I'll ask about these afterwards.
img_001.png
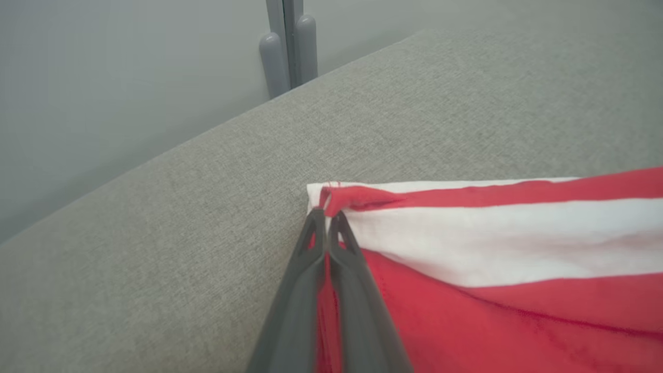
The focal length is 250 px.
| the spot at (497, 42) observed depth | 23 centimeters |
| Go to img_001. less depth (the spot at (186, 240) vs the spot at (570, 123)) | the spot at (186, 240) |
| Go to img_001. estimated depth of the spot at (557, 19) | 27 centimeters |
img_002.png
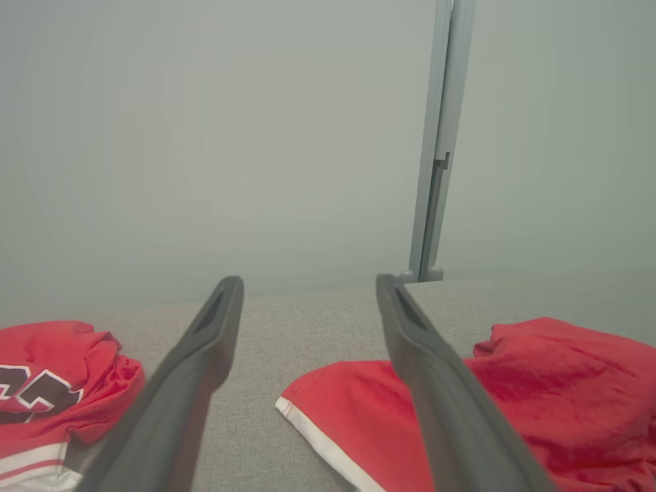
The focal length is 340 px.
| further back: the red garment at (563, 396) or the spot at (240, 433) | the spot at (240, 433) |
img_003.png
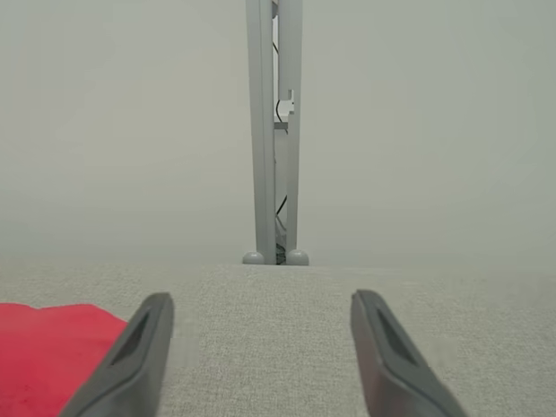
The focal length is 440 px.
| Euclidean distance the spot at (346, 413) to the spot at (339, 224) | 51 centimeters |
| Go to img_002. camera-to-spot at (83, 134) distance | 57 centimeters |
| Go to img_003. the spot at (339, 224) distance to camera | 75 centimeters |
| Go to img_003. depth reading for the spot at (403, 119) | 69 centimeters |
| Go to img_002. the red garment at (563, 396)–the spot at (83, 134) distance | 74 centimeters |
